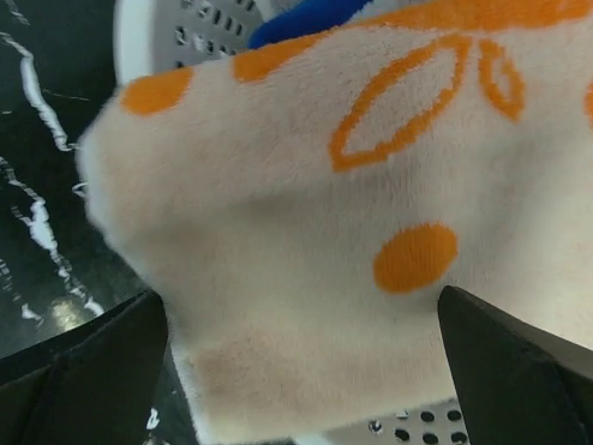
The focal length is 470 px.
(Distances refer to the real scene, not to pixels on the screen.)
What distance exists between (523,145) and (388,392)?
0.284ft

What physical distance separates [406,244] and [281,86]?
5.7 centimetres

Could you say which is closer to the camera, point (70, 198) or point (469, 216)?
point (469, 216)

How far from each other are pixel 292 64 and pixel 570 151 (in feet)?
0.267

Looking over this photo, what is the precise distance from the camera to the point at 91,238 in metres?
0.259

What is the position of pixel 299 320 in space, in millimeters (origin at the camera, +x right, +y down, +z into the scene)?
(1, 31, 146)

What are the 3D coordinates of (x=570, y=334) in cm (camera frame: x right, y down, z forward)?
(9.0, 3.7, 15.0)

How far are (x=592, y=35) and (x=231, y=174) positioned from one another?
0.100m

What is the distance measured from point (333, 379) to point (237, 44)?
134 mm

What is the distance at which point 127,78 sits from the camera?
0.151 m

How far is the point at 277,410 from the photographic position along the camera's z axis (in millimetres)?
150

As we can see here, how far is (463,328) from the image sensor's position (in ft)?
0.409

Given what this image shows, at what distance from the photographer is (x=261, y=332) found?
0.480 ft

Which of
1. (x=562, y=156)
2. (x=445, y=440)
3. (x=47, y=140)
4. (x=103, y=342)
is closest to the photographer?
(x=103, y=342)

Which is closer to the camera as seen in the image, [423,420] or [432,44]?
[432,44]

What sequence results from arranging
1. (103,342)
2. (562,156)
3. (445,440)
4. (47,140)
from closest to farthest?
1. (103,342)
2. (562,156)
3. (445,440)
4. (47,140)

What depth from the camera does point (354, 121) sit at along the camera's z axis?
0.413 feet

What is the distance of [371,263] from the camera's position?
13.9 centimetres

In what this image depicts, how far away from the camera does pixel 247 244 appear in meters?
0.136

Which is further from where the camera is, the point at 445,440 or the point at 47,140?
the point at 47,140

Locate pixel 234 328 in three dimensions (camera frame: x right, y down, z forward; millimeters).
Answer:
(-19, 33, 145)

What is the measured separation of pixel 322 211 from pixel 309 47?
44 millimetres

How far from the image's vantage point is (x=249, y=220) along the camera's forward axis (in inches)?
5.21
